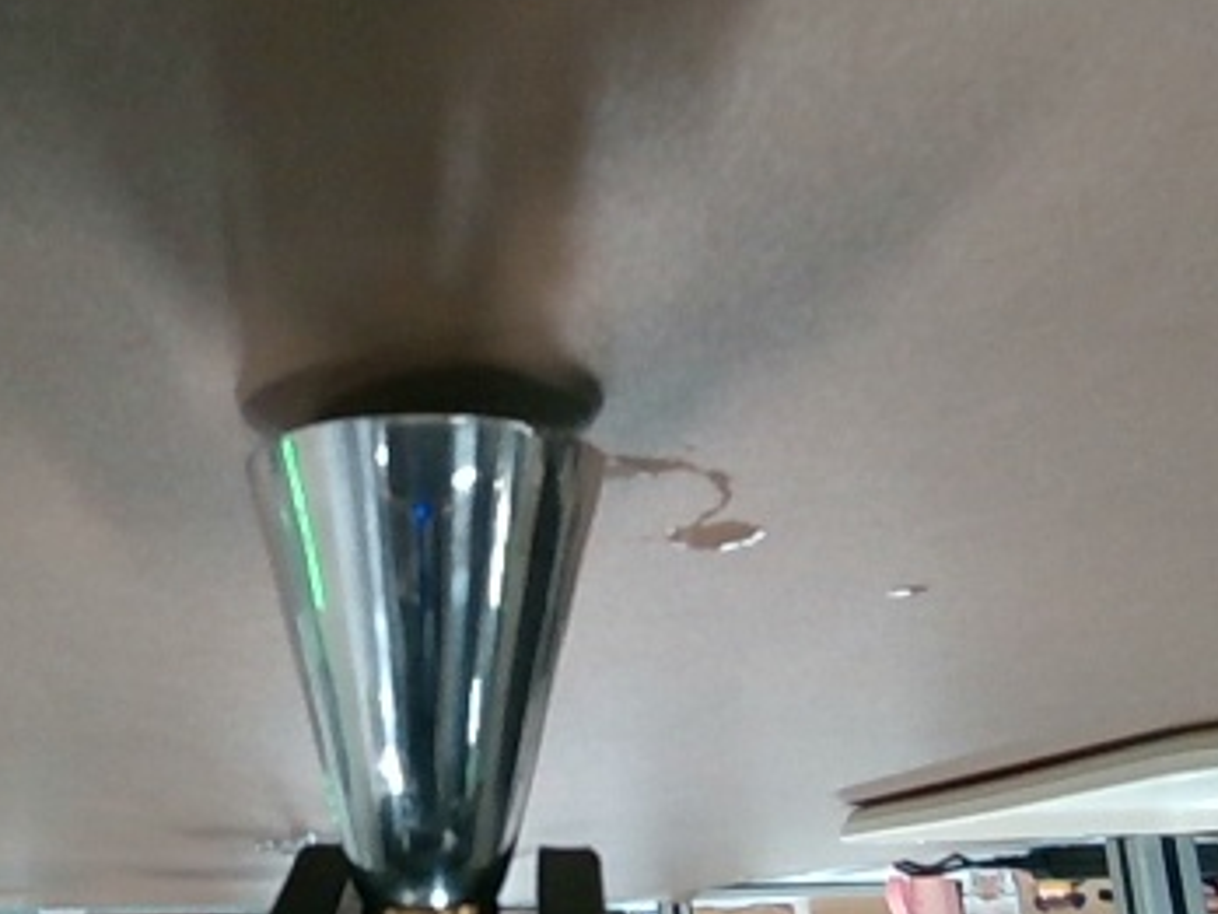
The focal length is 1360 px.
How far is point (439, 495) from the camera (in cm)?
13.2
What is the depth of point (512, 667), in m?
0.14
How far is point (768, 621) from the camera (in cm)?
26.4
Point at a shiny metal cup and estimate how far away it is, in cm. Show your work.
Position in the image: (428, 534)
Endpoints: (427, 418), (427, 905)
Size in pixels = 905 - 418 = 487 px
True size ≈ 4.9 cm
Depth = focal length · true size / size in pixels = 1360 · 4.9 / 487 = 13.7 cm
